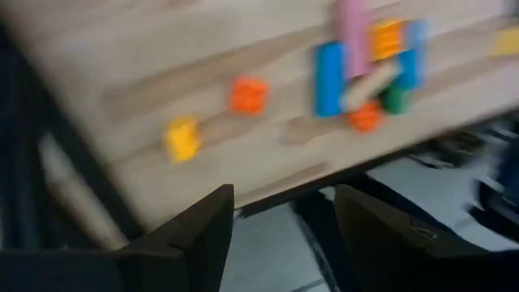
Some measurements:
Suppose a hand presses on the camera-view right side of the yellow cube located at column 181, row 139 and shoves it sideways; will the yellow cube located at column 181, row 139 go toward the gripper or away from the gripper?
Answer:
Away from the gripper.
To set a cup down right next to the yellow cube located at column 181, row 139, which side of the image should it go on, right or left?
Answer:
Left.
